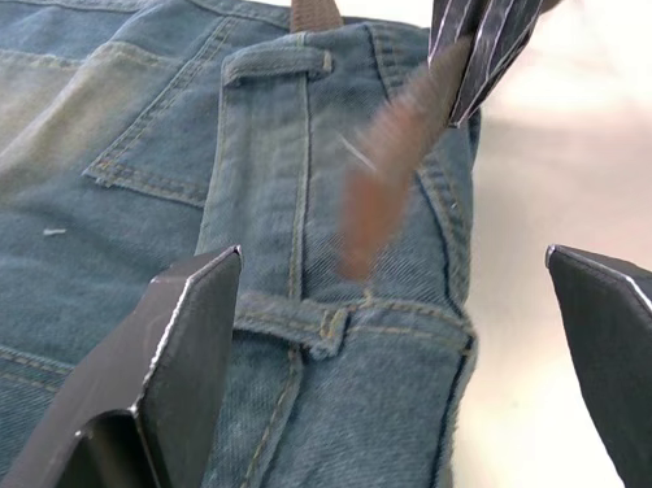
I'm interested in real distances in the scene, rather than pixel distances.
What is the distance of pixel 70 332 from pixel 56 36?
21.6 cm

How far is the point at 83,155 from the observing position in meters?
0.226

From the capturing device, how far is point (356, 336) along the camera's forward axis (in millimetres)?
139

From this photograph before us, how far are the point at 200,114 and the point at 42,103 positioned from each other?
9.0 centimetres

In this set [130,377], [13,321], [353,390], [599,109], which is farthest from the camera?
[599,109]

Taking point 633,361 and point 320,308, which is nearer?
point 633,361

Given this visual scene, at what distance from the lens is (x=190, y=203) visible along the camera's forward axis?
7.91 inches

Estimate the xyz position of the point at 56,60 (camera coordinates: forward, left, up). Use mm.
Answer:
(287, 149, 102)

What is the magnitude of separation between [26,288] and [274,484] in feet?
0.387

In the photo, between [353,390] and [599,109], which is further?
[599,109]

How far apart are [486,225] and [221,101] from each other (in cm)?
12.9

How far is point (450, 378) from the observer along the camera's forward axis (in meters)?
0.128

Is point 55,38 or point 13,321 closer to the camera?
point 13,321

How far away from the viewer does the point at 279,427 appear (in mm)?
130

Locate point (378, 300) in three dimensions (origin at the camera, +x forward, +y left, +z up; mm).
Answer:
(145, -15, -16)

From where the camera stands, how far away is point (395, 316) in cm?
14.1

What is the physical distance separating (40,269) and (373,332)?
125 mm

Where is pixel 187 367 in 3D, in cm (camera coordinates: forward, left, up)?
(7.2, 1.9, -1.7)

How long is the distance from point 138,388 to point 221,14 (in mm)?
286

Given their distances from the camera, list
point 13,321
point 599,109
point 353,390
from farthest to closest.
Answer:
point 599,109 → point 13,321 → point 353,390

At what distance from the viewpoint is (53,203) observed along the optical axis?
20.8 centimetres

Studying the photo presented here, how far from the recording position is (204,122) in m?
0.232

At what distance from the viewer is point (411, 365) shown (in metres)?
0.131
